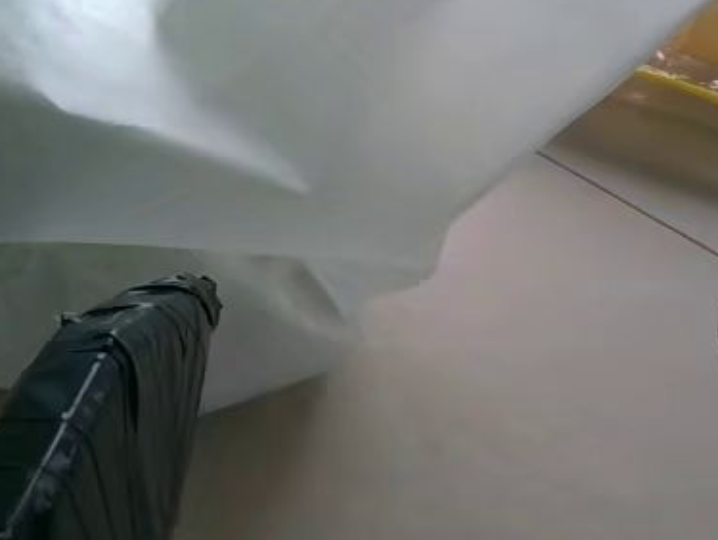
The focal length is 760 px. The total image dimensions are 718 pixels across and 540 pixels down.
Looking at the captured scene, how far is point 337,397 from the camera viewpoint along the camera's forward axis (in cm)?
17.8

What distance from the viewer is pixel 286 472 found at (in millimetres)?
164

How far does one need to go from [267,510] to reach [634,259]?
129 mm

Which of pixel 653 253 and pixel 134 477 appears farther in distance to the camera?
pixel 653 253

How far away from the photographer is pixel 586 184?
24.4 cm

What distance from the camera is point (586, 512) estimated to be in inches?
6.34

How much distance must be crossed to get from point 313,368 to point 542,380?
0.057 m

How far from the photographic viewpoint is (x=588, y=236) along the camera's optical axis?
226mm

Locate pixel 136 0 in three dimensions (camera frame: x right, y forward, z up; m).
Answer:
(-0.042, 0.142, 0.051)

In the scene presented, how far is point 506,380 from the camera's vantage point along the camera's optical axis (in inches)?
7.28

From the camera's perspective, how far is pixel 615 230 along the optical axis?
9.03 inches

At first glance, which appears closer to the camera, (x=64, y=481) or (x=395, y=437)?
(x=64, y=481)

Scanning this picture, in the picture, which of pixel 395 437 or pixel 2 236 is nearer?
pixel 2 236

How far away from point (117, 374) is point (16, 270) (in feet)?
0.192

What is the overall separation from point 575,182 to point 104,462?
0.673ft

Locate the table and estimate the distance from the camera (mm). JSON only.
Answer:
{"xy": [544, 420], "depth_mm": 177}

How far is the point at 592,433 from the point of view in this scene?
175mm

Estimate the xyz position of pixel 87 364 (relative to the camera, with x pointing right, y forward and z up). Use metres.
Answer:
(-0.025, 0.070, -0.009)
